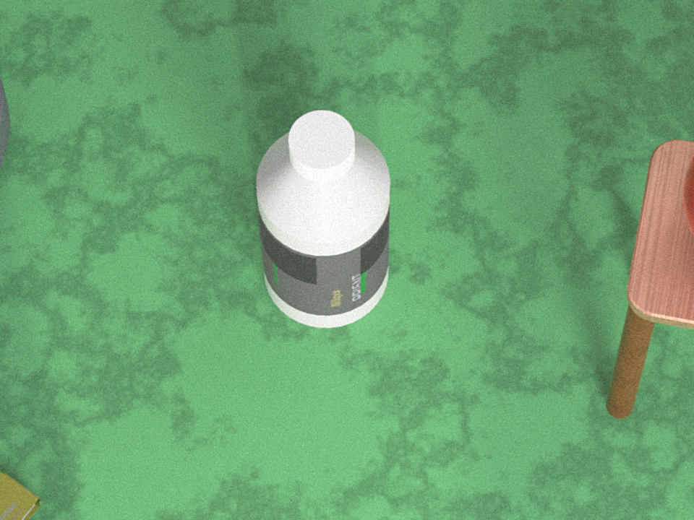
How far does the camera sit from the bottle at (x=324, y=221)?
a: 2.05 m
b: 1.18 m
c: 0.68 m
b: 1.18 m
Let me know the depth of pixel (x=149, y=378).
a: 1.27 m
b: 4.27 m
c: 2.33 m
a: 1.27 m
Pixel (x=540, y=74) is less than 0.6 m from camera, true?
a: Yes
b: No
b: No
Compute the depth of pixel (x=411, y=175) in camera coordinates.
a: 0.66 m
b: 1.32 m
b: 1.32 m
